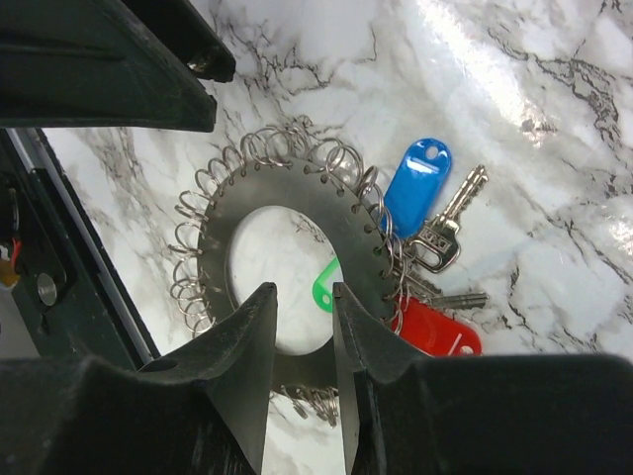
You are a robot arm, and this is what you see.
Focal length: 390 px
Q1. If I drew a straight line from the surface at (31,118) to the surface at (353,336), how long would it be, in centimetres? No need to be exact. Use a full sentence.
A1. Measured in 3D, the distance from the surface at (31,118) to the surface at (353,336) is 12 cm.

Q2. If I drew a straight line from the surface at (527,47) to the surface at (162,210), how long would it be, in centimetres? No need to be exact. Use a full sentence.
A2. Measured in 3D, the distance from the surface at (527,47) to the surface at (162,210) is 24 cm.

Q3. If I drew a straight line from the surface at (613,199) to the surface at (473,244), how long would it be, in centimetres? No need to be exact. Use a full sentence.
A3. Measured in 3D, the distance from the surface at (613,199) to the surface at (473,244) is 6 cm.

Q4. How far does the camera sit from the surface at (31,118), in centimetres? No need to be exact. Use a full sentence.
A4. The surface at (31,118) is at a depth of 12 cm.

